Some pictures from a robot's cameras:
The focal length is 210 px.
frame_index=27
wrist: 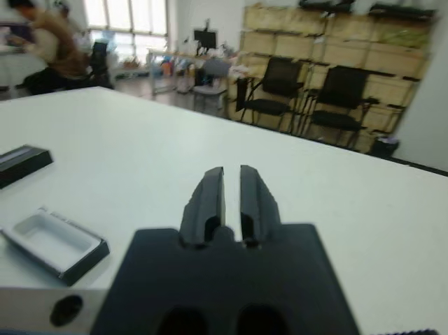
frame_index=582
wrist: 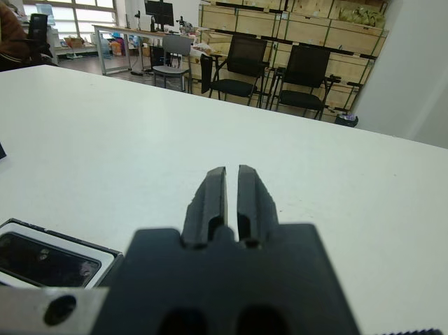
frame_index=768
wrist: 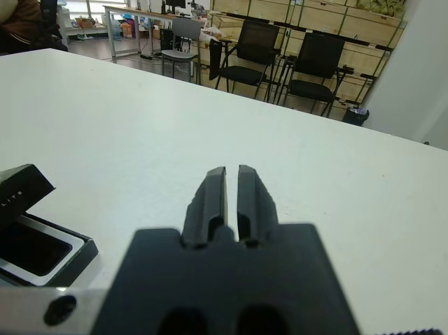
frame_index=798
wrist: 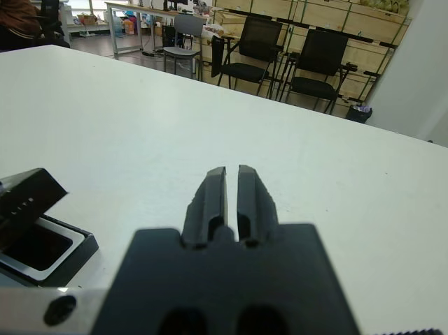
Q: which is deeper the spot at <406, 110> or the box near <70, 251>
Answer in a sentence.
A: The spot at <406, 110> is further.
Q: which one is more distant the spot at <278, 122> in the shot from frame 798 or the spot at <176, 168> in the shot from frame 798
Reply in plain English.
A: The spot at <278, 122> in the shot from frame 798, by depth.
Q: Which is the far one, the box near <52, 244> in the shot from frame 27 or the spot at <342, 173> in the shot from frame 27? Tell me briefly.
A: Probably the spot at <342, 173> in the shot from frame 27.
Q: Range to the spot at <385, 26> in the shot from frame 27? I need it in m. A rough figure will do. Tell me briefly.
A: Around 2.34 metres.
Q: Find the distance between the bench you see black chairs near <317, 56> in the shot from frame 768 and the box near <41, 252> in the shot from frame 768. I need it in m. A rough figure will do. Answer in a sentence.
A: My estimate is 2.91 metres.
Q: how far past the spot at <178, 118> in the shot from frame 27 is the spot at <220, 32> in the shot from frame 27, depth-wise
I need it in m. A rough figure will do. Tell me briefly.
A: Looks like 3.22 metres.
